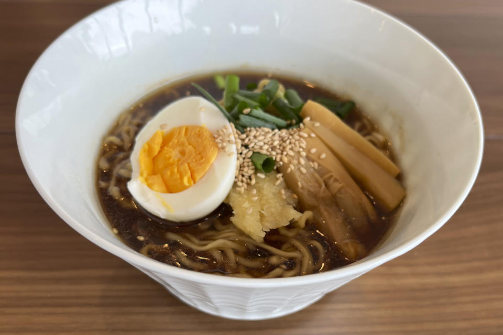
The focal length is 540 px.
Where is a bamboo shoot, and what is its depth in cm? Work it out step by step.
Pixel: (348, 134)
Opposite edges: (305, 103), (398, 172)
Apparent size = sqrt((398 - 305)^2 + (172 - 103)^2) = 116 px
Physical size: about 5.3 cm
Distance from the camera = focal length * physical size / apparent size = 540 * 5.3 / 116 = 24.7 cm
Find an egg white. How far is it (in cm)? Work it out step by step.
Pixel: (203, 187)
Opposite edges: (177, 221), (195, 96)
Apparent size = sqrt((195 - 177)^2 + (221 - 96)^2) = 126 px
Physical size: about 5.2 cm
Distance from the camera = focal length * physical size / apparent size = 540 * 5.2 / 126 = 22.3 cm
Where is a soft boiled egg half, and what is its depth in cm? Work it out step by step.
Pixel: (183, 161)
Opposite edges: (169, 220), (198, 97)
Apparent size = sqrt((198 - 169)^2 + (220 - 97)^2) = 126 px
Physical size: about 5.2 cm
Distance from the camera = focal length * physical size / apparent size = 540 * 5.2 / 126 = 22.3 cm
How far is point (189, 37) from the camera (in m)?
0.268
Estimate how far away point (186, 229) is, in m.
0.229
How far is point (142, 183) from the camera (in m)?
0.220
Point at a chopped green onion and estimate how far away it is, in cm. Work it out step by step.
Pixel: (218, 106)
Opposite edges: (192, 82), (243, 132)
Apparent size = sqrt((243 - 192)^2 + (132 - 82)^2) = 71 px
Physical size: about 3.2 cm
Distance from the camera = focal length * physical size / apparent size = 540 * 3.2 / 71 = 24.3 cm
